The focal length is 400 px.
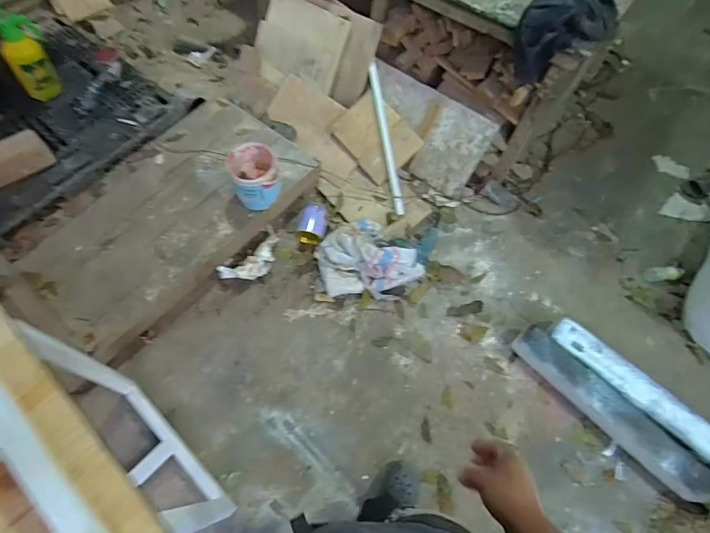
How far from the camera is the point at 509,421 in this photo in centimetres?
150.8

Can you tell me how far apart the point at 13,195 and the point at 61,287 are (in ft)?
1.551

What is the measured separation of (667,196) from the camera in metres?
2.182

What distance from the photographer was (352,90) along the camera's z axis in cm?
187.4

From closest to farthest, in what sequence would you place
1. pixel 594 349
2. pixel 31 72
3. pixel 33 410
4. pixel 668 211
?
1. pixel 33 410
2. pixel 594 349
3. pixel 31 72
4. pixel 668 211

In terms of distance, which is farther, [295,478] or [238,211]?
[238,211]

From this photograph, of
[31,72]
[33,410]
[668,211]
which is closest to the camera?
[33,410]

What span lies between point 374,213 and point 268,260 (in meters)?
0.508

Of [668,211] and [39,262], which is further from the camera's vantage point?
[668,211]

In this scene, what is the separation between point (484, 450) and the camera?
63.7 centimetres

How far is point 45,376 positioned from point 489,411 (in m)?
1.369

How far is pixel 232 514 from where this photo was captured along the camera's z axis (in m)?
1.248

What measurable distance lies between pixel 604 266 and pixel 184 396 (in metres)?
1.823

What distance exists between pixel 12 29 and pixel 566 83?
2.417m

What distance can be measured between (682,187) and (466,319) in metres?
1.568

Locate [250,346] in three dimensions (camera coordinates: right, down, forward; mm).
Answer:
(-417, 314, 1568)

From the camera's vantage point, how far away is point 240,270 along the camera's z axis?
1.611 metres

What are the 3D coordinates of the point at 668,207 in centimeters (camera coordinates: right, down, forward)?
(162.4, -30.7, 218.5)

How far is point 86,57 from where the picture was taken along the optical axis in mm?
2062

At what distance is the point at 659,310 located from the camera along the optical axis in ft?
6.541

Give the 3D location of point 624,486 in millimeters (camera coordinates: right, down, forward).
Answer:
(913, 750, 1423)

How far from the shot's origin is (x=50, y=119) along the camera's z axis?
176.0 centimetres

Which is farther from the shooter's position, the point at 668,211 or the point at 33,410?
the point at 668,211
